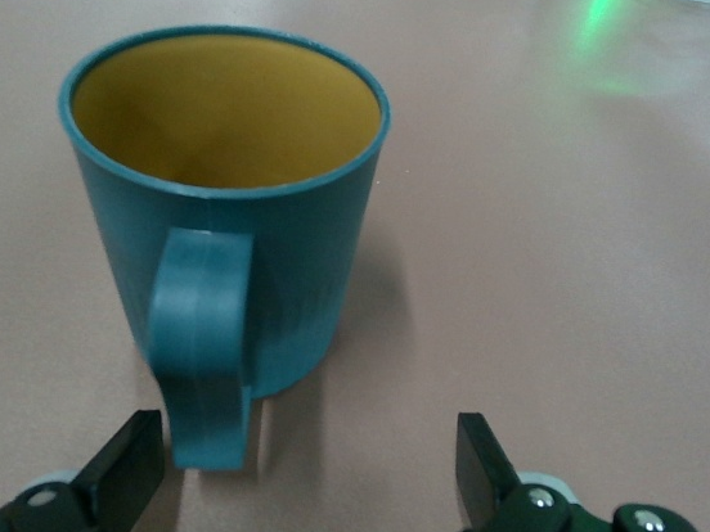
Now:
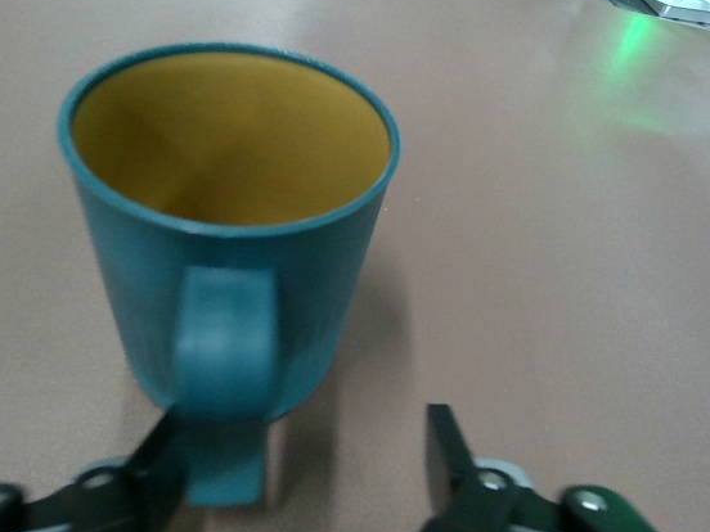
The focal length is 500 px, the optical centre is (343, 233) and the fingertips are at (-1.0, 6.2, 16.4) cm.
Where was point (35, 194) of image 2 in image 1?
[36, 188]
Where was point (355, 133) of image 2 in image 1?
[344, 104]
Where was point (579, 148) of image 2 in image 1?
[556, 114]
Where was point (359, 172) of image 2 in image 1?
[350, 142]
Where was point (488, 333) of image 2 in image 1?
[483, 305]
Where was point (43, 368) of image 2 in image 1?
[64, 351]
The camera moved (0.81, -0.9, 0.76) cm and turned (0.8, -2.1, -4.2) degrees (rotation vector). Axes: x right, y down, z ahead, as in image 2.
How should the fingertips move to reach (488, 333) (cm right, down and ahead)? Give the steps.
Match in image 1: (483, 305)
Lens distortion: small
With the camera's turn undone = (483, 305) rotated by (-0.8, 2.1, 4.2) degrees = (497, 324)
Parallax in x = 497 − 488 = 9 px, too small to triangulate
Depth ≈ 20.7 cm
Right of the camera = (x − centre x) × depth / focal length = (488 − 343) × 20.7 / 500 = 6.0 cm
Down from the camera = (y − centre y) × depth / focal length = (333 − 233) × 20.7 / 500 = 4.1 cm
Offset = (right, down, depth) − fingertips = (6.0, 4.1, 20.7) − (-1.0, 6.2, 16.4) = (7.0, -2.1, 4.3) cm
Is that point where the fingertips would close? no
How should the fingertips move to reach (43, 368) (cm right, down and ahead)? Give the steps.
Match in image 1: (64, 351)
Lens distortion: small
With the camera's turn undone = (64, 351) rotated by (-0.8, 2.1, 4.2) degrees = (79, 336)
Parallax in x = 79 − 43 = 36 px
Pixels from centre = 79 − 343 = -264 px
Depth = (focal length × move right − pixels from centre × move ahead) / parallax = (500 × 0.81 − (-264) × 0.76) / 36 = (405 − (-200.64)) / 36 = 605.64 / 36 = 16.8 cm
Right of the camera = (x − centre x) × depth / focal length = (43 − 343) × 16.8 / 500 = -10.1 cm
Down from the camera = (y − centre y) × depth / focal length = (368 − 233) × 16.8 / 500 = 4.5 cm
Offset = (right, down, depth) − fingertips = (-10.1, 4.5, 16.8) − (-1.0, 6.2, 16.4) = (-9.1, -1.7, 0.4) cm
Is that point where the fingertips would close? no
